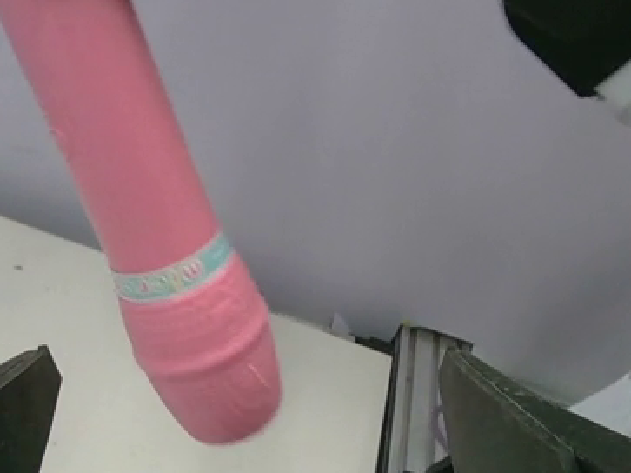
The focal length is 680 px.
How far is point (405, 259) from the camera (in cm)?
76.1
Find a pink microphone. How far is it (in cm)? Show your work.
Position in the image: (192, 305)
Edge pixels: (65, 157), (172, 112)
Size in the image = √((172 − 65)² + (157 − 112)²) = 116 px
Actual size ≈ 3.1 cm
Depth = focal length × actual size / size in the image = 680 × 3.1 / 116 = 18.2 cm
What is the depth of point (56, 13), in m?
0.162
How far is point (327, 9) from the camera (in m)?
0.594
